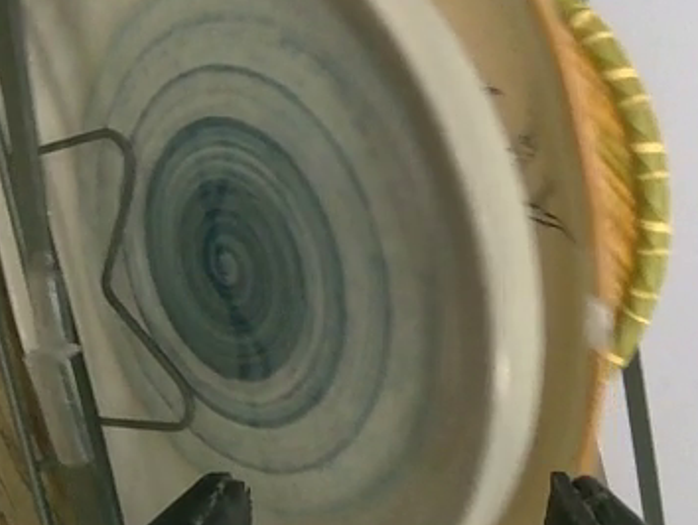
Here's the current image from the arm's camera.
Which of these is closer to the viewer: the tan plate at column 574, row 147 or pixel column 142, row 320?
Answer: The tan plate at column 574, row 147
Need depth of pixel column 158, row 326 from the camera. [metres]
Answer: Approximately 0.214 m
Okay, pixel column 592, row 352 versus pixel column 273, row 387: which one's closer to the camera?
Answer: Pixel column 592, row 352
